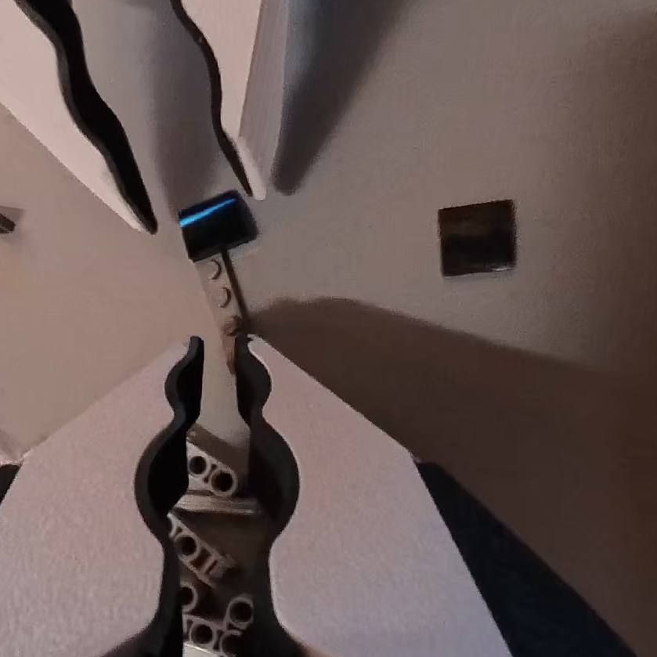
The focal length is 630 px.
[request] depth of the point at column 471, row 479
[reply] The depth is 156 millimeters.
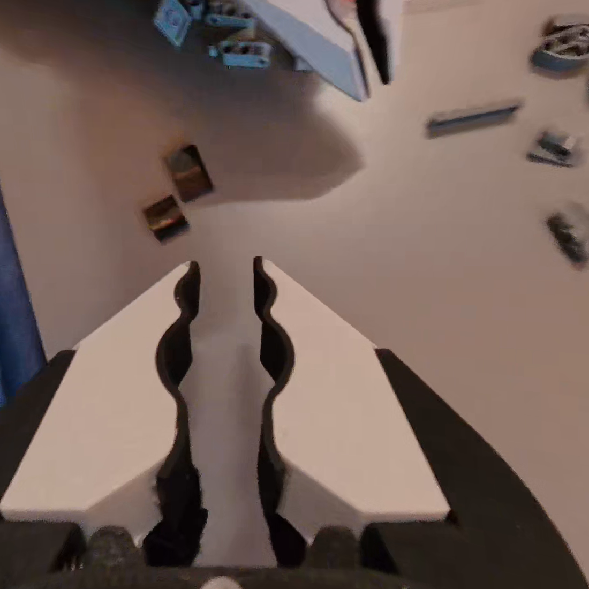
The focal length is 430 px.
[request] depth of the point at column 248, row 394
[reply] The depth is 192 millimeters.
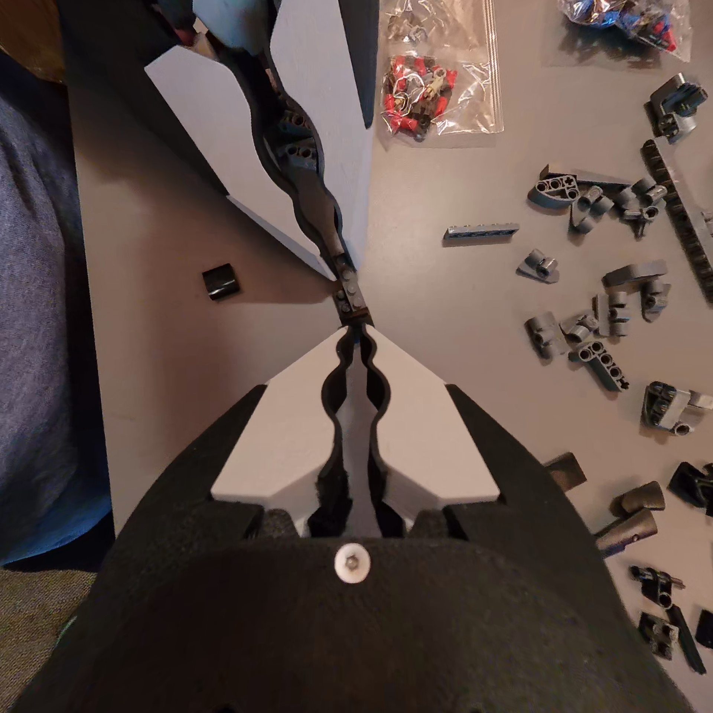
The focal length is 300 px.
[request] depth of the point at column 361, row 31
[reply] The depth is 95 millimeters.
